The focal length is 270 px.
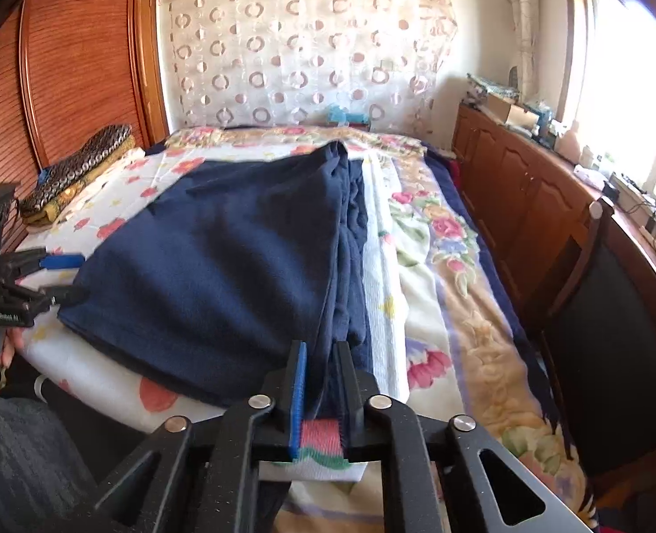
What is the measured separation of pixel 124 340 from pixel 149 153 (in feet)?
4.783

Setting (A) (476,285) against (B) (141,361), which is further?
(A) (476,285)

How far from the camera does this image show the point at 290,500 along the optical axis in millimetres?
295

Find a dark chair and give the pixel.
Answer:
(609, 290)

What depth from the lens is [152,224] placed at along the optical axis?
0.269 meters

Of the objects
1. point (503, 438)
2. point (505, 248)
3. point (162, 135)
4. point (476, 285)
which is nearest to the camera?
point (503, 438)

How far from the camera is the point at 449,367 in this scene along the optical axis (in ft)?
1.527

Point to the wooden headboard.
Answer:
(77, 68)

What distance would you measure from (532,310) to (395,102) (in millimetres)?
1734

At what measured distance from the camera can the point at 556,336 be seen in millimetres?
463

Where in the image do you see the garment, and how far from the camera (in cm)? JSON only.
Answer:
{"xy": [232, 254], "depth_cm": 22.7}

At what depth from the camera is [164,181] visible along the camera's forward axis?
1.515ft

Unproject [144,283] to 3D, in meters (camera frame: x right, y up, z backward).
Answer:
(-0.151, -0.012, -0.196)

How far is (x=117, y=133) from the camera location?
504 millimetres

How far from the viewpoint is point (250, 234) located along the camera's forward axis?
9.61 inches

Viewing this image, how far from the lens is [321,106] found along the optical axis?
1995mm

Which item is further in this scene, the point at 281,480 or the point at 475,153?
the point at 475,153

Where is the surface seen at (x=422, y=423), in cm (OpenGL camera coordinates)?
(2.8, -4.4, -6.8)

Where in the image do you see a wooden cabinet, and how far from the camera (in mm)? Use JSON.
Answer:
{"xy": [520, 179], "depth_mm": 1143}

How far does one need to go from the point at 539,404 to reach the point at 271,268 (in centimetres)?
56.7

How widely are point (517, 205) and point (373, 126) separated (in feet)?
4.264
